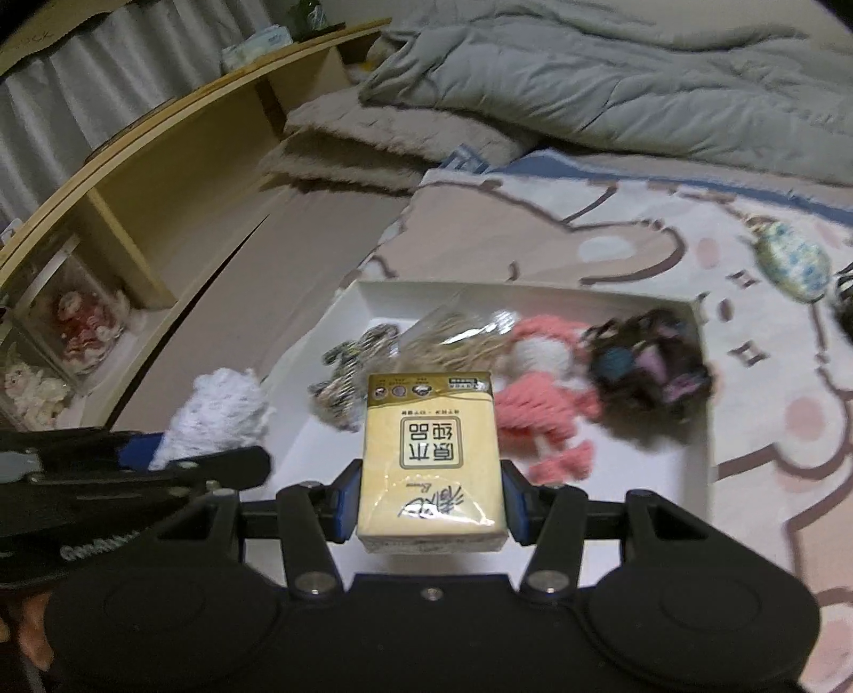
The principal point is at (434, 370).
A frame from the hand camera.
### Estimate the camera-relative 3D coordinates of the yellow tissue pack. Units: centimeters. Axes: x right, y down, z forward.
(-0.1, 3.5, 12.6)

